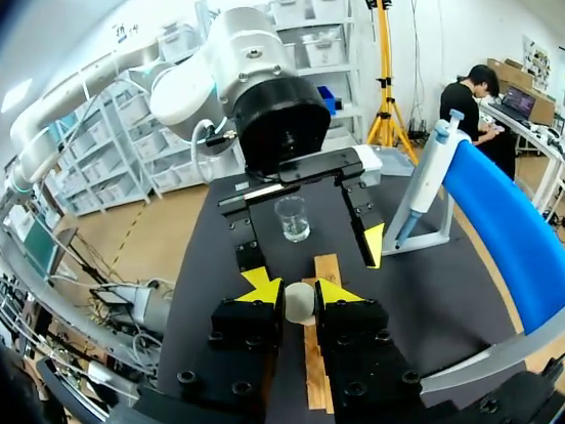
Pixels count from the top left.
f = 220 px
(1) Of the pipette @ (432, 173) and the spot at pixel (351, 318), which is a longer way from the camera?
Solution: the pipette @ (432, 173)
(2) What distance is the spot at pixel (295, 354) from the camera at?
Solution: 300 mm
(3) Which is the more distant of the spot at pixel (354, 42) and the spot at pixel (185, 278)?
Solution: the spot at pixel (354, 42)
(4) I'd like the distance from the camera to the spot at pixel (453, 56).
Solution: 1433 mm
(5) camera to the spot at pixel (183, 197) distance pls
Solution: 2217 mm
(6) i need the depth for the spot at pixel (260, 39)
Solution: 180 mm
